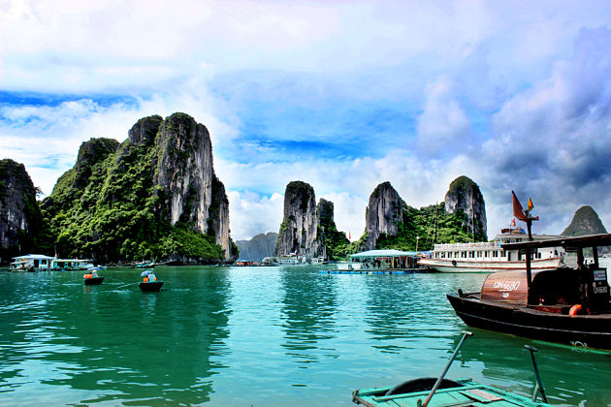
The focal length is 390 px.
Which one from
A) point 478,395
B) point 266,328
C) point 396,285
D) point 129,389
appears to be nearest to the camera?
point 478,395

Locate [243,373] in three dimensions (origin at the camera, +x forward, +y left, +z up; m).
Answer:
(9.35, 1.48, -4.10)

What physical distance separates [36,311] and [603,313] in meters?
24.5

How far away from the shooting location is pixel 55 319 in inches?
700

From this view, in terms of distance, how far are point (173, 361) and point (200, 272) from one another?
62962 mm

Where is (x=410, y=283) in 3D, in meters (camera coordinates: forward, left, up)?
(39.81, -10.79, -8.21)

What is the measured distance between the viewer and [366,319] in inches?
685

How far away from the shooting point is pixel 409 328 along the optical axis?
14859 millimetres

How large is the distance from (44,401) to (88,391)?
0.80 metres

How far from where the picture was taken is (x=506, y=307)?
1270cm

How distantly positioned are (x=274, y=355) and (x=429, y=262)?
57926mm

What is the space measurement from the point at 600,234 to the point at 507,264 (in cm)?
4894

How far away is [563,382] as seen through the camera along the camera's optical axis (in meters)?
8.75

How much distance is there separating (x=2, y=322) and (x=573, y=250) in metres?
22.8

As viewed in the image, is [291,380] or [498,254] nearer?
[291,380]

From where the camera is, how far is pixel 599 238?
1088 cm

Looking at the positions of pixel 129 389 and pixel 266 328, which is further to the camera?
pixel 266 328

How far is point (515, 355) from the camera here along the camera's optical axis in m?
11.0

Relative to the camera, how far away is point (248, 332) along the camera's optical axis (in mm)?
14320

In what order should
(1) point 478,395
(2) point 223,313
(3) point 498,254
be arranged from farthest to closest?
(3) point 498,254, (2) point 223,313, (1) point 478,395

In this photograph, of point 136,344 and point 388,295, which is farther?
point 388,295

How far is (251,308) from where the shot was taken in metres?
21.2

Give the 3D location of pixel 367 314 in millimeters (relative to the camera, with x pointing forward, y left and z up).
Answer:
(18922, -3002, -5412)
